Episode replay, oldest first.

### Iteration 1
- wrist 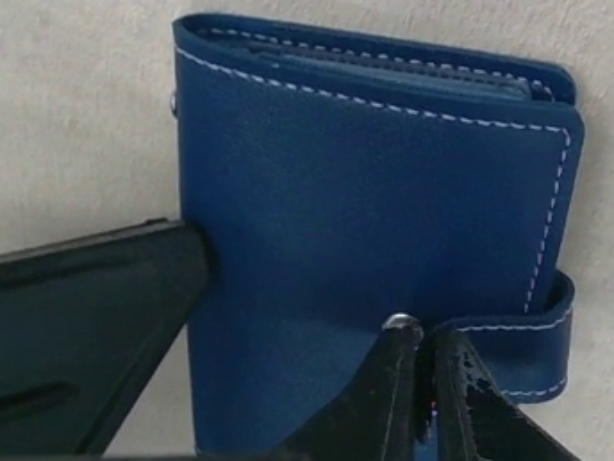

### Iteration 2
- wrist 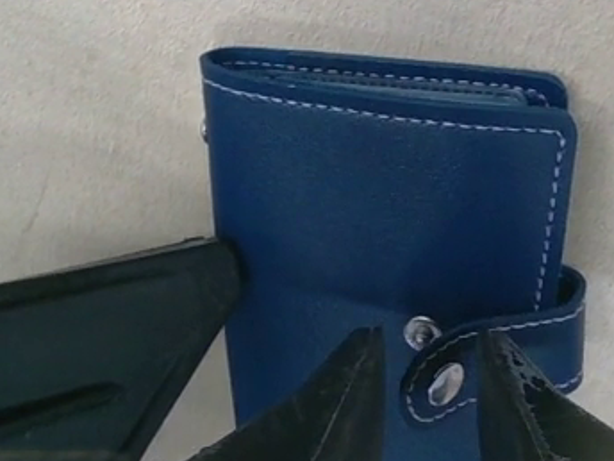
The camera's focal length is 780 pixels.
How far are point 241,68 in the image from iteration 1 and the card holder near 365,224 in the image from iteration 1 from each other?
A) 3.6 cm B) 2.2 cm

A

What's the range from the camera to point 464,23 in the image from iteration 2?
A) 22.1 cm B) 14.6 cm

B

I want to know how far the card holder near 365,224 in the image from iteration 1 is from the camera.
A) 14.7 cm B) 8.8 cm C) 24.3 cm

A

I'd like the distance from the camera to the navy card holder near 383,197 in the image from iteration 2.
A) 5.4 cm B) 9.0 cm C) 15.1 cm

C

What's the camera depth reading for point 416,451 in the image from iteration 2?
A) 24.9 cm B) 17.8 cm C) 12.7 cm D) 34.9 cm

B

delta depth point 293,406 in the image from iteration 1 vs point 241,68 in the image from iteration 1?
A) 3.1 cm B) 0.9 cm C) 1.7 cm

A

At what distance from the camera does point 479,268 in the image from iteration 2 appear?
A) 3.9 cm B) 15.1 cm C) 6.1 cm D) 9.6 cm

B

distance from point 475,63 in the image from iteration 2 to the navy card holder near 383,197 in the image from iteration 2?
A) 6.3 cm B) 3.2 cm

B

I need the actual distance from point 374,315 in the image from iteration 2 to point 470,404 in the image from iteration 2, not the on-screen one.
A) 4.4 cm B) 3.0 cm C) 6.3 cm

B

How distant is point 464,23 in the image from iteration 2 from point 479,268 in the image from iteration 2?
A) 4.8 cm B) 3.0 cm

A

